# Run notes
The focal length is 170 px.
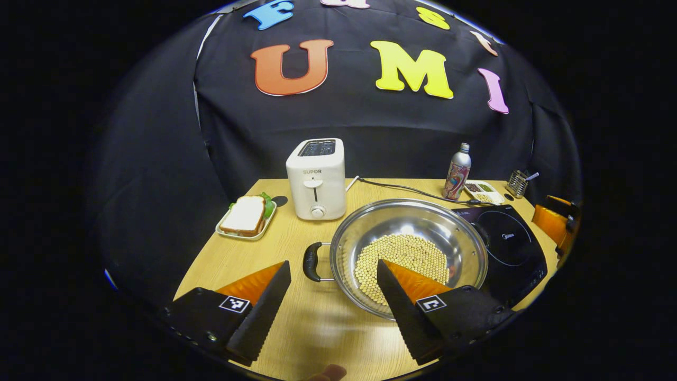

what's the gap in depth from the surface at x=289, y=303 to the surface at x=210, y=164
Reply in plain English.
Roughly 33.5 centimeters farther from the camera.
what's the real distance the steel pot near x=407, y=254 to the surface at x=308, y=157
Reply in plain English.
My estimate is 28.4 centimeters.
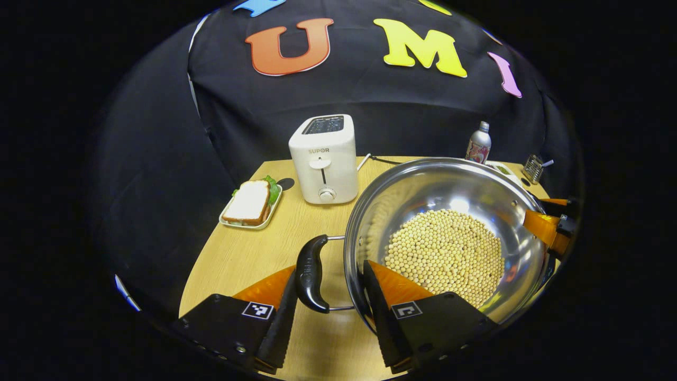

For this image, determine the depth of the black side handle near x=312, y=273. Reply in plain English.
It's 11.5 centimeters away.
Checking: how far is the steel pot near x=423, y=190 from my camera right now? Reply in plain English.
Roughly 21.1 centimeters.
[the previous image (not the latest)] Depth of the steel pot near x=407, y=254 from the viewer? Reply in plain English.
It's roughly 27.4 centimeters from the lens.
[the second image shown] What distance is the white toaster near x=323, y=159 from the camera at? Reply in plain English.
Roughly 27.1 centimeters.
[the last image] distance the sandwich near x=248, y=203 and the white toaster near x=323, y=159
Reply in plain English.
Roughly 19.0 centimeters.
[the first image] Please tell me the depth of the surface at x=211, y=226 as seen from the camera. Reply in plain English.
Depth: 55.7 centimeters.
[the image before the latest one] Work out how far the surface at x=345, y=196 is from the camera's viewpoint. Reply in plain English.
That's 36.0 centimeters.
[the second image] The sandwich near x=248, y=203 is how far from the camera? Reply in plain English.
Maybe 31.6 centimeters.
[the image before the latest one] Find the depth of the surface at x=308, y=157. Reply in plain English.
Somewhere near 32.9 centimeters.
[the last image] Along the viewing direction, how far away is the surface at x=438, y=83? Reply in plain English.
38.7 centimeters.
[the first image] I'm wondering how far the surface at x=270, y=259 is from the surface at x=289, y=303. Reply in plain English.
About 10.7 centimeters apart.
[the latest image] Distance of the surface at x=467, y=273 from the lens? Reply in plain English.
The depth is 13.6 centimeters.
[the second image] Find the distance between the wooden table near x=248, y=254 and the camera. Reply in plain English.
26.2 centimeters.
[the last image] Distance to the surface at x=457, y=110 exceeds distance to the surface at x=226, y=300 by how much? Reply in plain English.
The gap is 38.0 centimeters.
